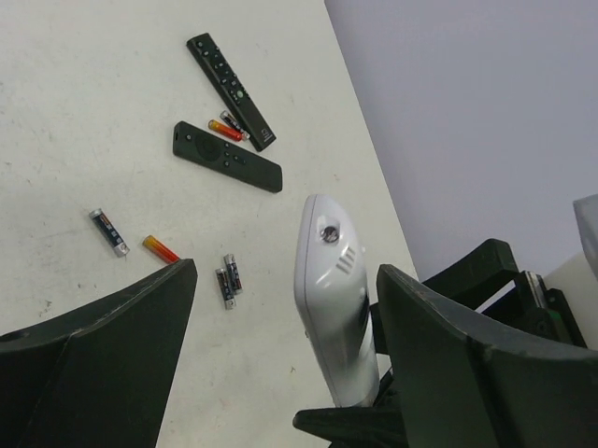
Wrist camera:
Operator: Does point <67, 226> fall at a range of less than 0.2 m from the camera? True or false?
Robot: False.
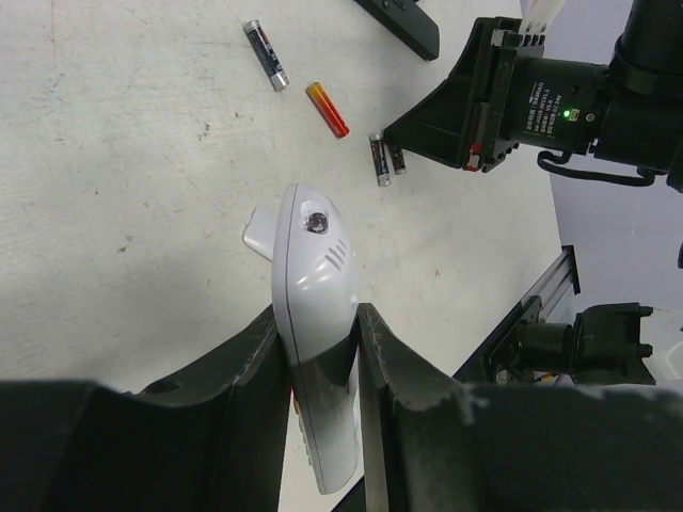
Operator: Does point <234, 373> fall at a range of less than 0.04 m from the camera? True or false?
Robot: False.
